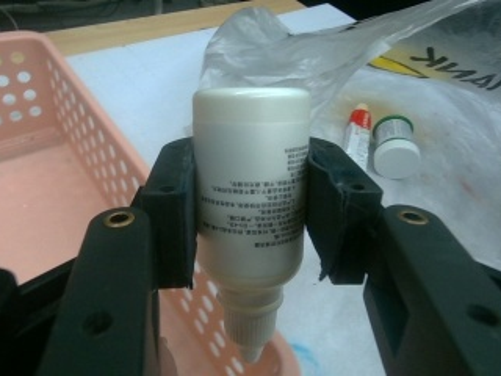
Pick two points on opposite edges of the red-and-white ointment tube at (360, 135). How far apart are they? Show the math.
Real size ~ 2.7 cm
Edge pixels: (344, 134), (371, 137)
Apparent size = sqrt((371 - 344)**2 + (137 - 134)**2) = 27 px
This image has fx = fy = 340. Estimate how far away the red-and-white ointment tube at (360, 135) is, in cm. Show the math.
Distance from the camera = focal length * real size / apparent size = 340 * 2.7 / 27 = 34.0 cm
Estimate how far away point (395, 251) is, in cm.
6.7
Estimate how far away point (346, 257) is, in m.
0.082
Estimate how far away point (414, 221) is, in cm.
7.4
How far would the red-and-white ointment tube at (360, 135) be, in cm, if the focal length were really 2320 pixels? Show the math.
Distance from the camera = focal length * real size / apparent size = 2320 * 2.7 / 27 = 232.0 cm
